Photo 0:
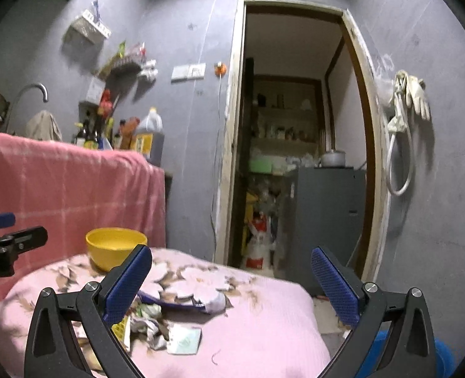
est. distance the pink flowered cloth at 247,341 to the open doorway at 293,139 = 2050 mm
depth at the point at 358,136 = 1144 mm
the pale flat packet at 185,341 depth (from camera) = 164 mm
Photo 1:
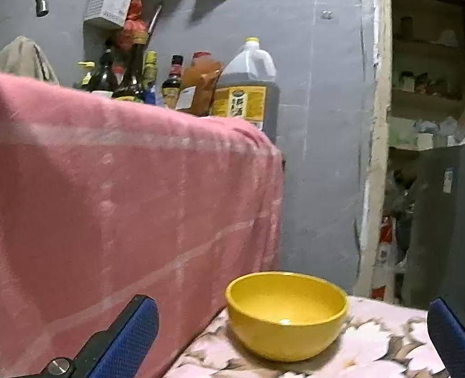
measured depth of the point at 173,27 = 861 mm
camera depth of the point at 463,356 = 64 mm
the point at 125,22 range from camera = 820 mm
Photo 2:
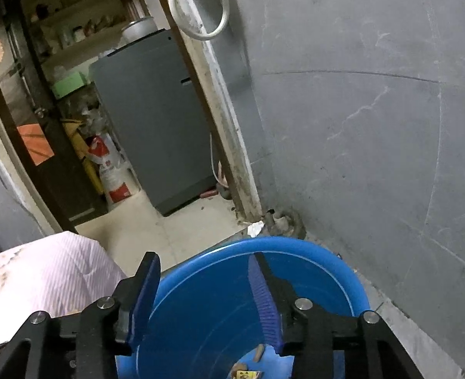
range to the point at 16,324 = 137 mm
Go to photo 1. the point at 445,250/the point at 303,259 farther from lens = The point at 445,250
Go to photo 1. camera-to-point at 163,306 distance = 267 mm
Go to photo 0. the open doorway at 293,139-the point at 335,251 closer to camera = The point at 335,251
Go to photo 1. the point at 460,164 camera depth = 924 mm
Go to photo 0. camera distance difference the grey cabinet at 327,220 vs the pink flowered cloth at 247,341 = 863 mm
